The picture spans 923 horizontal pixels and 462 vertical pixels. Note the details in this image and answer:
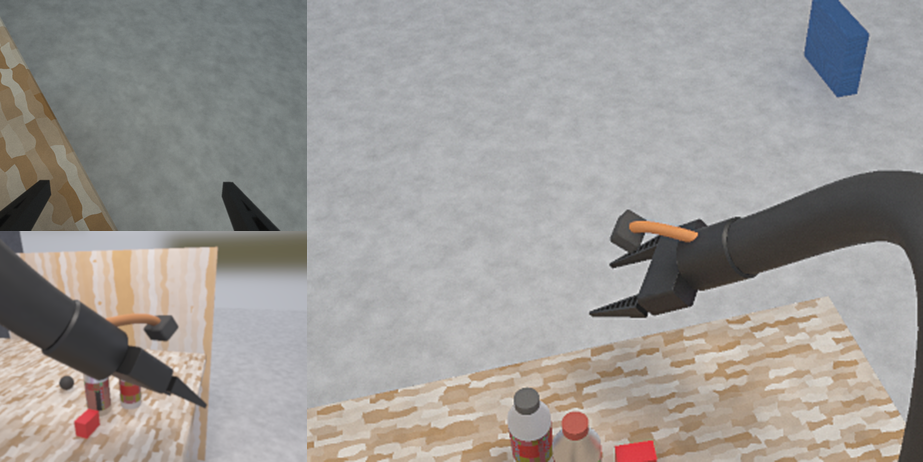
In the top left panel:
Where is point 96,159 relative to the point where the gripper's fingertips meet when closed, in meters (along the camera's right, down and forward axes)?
(-0.176, 0.111, 0.758)

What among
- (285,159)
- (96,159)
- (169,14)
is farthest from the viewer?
(169,14)

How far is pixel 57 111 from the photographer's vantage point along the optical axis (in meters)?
0.945

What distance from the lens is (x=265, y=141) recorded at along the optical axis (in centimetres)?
102.8

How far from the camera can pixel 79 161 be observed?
23.6 centimetres

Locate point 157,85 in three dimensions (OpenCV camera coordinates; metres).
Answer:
(0.018, -0.122, 1.082)

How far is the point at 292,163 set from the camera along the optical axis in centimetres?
99.8

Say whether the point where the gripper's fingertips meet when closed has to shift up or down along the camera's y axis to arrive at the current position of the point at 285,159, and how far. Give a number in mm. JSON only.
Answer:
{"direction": "down", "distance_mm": 131}

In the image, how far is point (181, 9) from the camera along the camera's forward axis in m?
1.361

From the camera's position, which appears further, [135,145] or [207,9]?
[207,9]

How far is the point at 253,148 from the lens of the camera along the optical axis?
1.001 metres

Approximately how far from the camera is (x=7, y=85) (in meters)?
0.261

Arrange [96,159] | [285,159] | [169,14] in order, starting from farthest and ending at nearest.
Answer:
[169,14] > [285,159] > [96,159]

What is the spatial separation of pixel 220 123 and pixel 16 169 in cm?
89.2

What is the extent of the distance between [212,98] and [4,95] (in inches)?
36.24

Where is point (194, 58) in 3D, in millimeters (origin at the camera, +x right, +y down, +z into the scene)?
(180, -251, 1194)

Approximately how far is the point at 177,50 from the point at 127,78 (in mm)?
282

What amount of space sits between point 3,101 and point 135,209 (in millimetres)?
644

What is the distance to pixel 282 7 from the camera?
4.998 feet

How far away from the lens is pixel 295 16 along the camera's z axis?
4.927 ft

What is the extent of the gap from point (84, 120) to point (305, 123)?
0.877m

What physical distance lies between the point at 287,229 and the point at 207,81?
0.608m

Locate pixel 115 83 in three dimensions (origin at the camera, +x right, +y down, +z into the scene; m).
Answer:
(-0.150, -0.123, 1.049)

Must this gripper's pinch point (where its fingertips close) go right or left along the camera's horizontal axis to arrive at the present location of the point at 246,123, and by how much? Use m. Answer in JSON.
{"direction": "right", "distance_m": 0.369}

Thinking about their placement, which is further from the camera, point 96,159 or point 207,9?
point 207,9

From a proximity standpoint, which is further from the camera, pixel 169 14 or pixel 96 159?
pixel 169 14

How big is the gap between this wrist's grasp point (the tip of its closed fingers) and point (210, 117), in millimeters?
950
